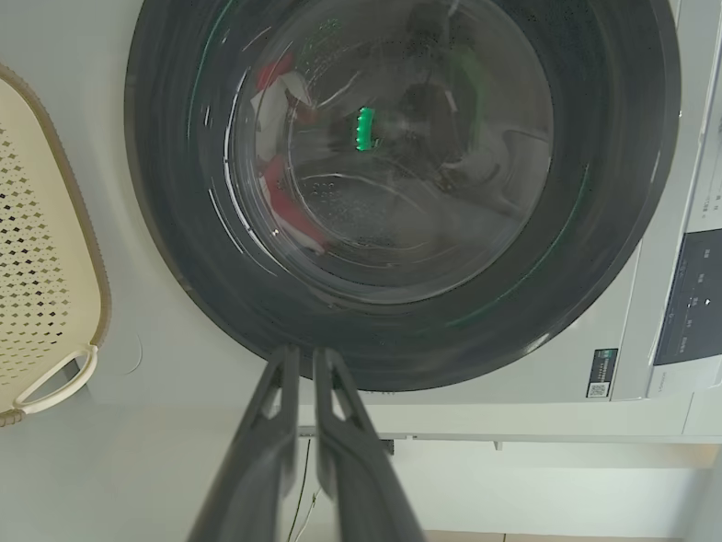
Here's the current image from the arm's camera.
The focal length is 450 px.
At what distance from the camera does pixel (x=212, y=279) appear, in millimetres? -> 442 millimetres from the camera.
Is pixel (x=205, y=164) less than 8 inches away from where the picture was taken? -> Nope
